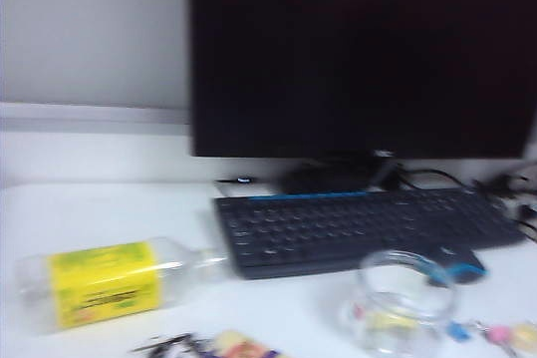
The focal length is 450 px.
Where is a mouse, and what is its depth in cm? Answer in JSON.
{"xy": [458, 259], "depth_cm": 54.8}
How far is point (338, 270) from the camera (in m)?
0.545
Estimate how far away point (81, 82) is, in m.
0.588
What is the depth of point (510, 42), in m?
0.650
